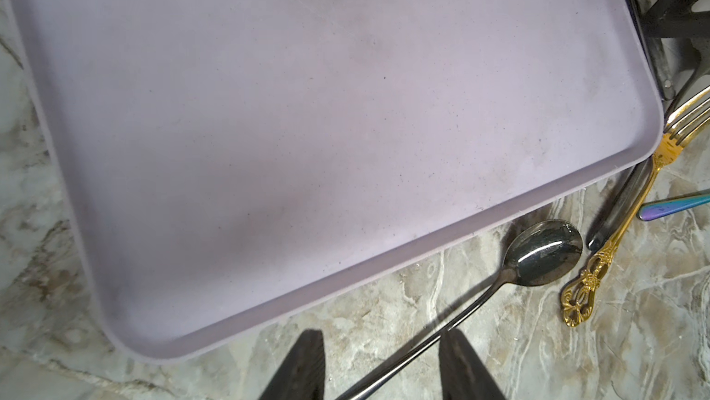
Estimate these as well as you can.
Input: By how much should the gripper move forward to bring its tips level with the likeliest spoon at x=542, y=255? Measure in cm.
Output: I'd say 8.9 cm.
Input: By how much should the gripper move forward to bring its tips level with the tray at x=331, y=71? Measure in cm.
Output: I'd say 13.8 cm.
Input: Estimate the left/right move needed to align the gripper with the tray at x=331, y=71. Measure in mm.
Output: About 35 mm left, I think.
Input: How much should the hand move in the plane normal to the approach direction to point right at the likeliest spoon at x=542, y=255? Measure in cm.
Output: Shift 9.9 cm right and 4.9 cm down.
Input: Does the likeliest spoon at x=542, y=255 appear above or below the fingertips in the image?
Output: The likeliest spoon at x=542, y=255 appears above the fingertips in the image.
